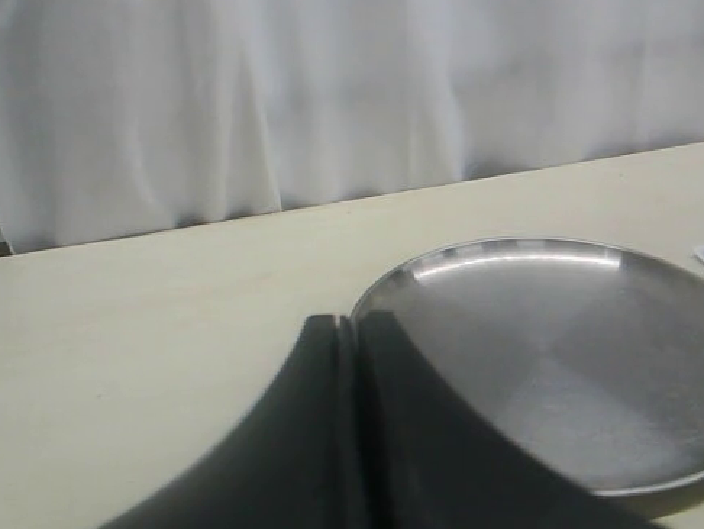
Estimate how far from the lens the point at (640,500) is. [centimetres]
34.7 centimeters
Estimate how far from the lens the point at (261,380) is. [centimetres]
47.0 centimeters
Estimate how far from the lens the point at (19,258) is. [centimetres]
65.3 centimeters
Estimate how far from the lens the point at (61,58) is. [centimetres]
58.8 centimeters
